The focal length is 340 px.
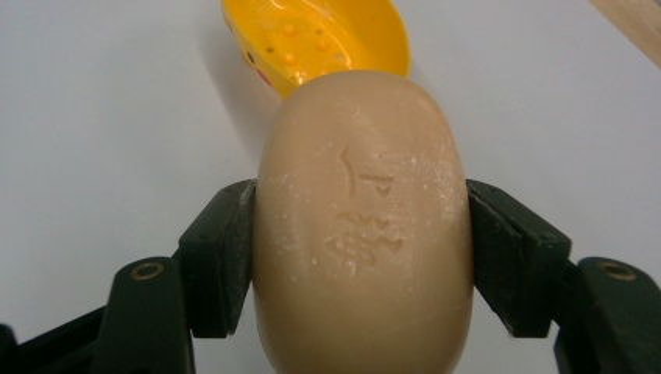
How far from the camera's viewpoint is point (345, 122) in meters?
0.083

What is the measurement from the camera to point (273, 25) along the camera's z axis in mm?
182

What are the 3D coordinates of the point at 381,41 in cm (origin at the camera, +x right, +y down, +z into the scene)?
(2.7, -7.7, 17.9)

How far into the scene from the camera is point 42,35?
0.209 metres

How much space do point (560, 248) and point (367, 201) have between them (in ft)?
0.127

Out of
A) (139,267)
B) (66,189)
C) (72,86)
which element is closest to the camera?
(139,267)

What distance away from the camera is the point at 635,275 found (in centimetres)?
6.1

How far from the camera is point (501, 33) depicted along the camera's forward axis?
9.48 inches

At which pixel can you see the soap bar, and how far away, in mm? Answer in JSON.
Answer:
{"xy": [362, 234], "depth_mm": 74}

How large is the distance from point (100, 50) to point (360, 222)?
0.721 ft

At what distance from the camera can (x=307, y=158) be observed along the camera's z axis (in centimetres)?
8.1

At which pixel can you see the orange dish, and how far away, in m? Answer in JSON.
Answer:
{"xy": [312, 39], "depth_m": 0.183}

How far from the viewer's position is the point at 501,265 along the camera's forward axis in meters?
0.074

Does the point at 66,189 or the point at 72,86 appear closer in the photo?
the point at 66,189

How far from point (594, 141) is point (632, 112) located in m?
0.040

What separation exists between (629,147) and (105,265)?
30.4cm

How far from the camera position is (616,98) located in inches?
8.86

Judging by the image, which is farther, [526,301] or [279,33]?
[279,33]

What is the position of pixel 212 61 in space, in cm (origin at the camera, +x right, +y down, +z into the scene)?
(-7.3, -7.8, 21.1)
